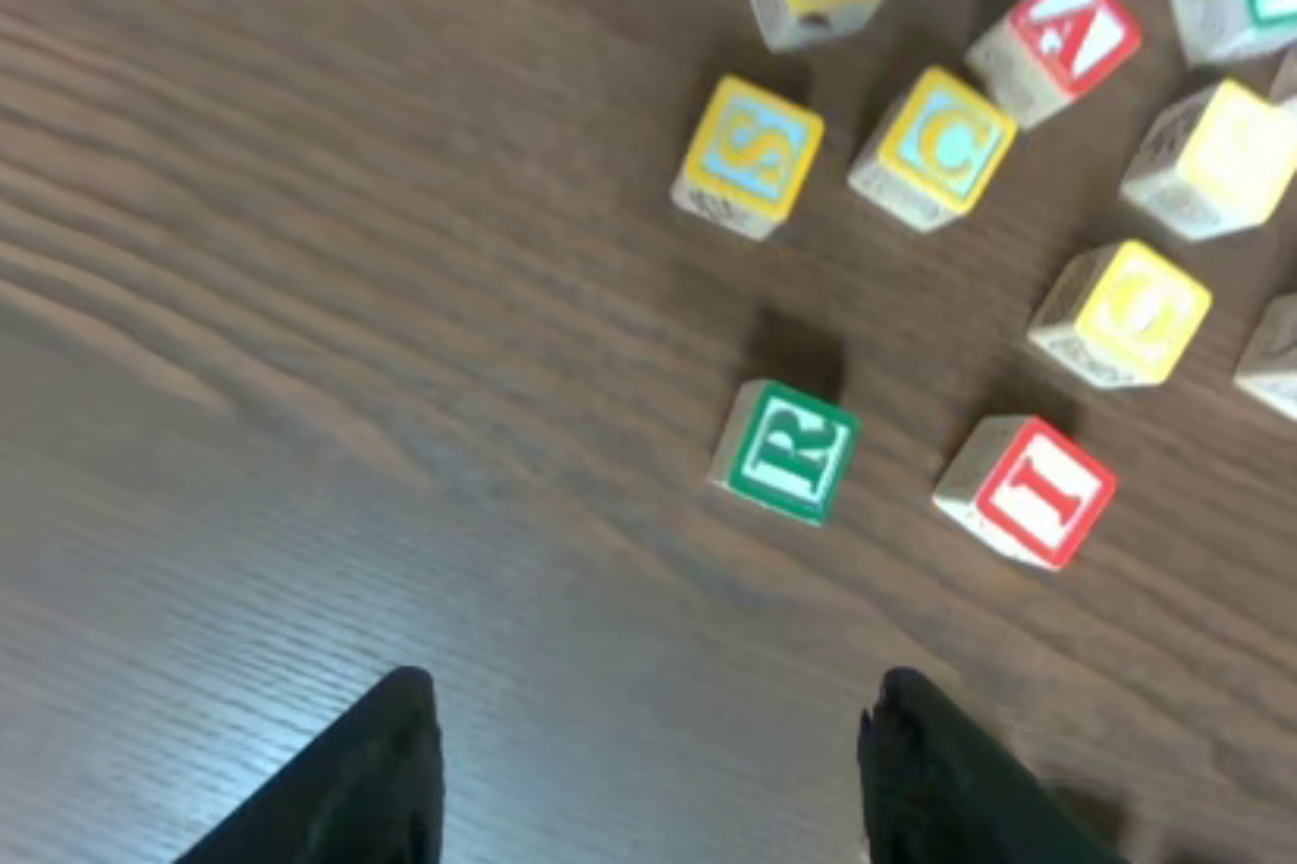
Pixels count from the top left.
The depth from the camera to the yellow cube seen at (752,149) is 0.266 m.
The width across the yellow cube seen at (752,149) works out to 0.031 m.
